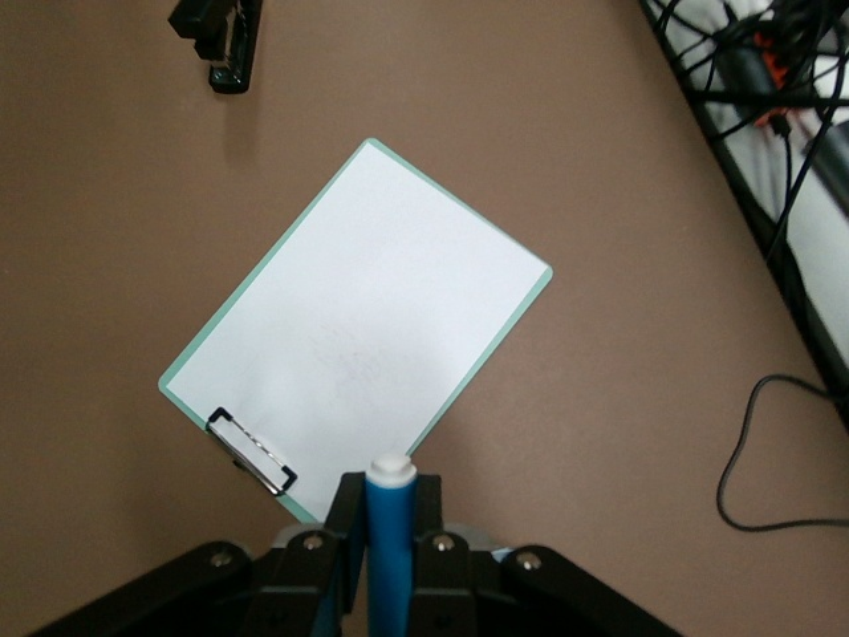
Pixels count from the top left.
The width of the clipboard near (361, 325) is 30 centimetres.
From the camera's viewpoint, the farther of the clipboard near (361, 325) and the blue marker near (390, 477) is the clipboard.
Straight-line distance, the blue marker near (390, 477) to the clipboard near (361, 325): 32 centimetres.
